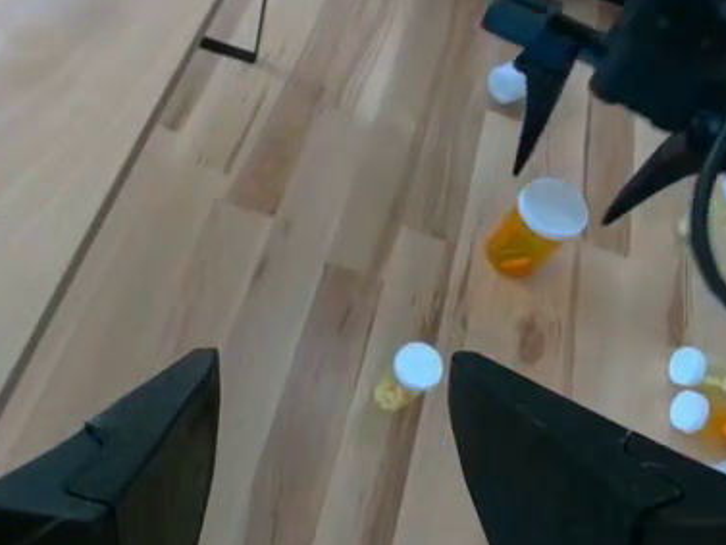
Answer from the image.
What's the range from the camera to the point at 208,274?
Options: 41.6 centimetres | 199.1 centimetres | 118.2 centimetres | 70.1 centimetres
41.6 centimetres
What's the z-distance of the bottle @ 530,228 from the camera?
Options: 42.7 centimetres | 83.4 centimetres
42.7 centimetres
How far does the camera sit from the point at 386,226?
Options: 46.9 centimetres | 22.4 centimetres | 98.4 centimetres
46.9 centimetres
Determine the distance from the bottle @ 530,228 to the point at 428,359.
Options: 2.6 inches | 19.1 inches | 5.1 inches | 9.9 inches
5.1 inches
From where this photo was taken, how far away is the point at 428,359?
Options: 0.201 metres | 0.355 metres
0.355 metres
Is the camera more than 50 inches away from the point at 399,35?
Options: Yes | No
No
